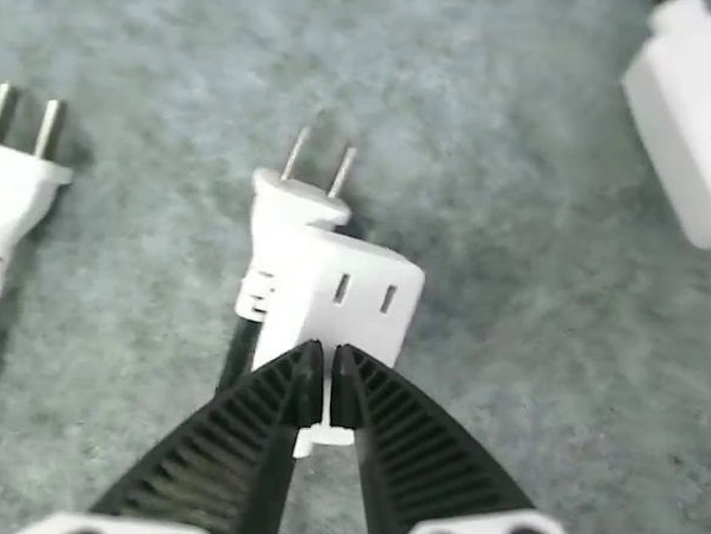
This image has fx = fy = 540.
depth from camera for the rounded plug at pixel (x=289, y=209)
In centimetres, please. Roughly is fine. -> The depth is 14 centimetres.
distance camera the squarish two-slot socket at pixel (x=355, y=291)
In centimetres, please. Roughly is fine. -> 14 centimetres or so.
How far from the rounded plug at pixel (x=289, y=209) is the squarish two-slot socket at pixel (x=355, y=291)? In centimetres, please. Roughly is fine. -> It comes to 3 centimetres.
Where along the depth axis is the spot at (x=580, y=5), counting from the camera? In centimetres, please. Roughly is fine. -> It's 14 centimetres away.
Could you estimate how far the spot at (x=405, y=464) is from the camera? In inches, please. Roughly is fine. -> Looks like 4 inches.
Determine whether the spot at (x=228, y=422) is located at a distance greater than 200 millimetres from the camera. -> No.
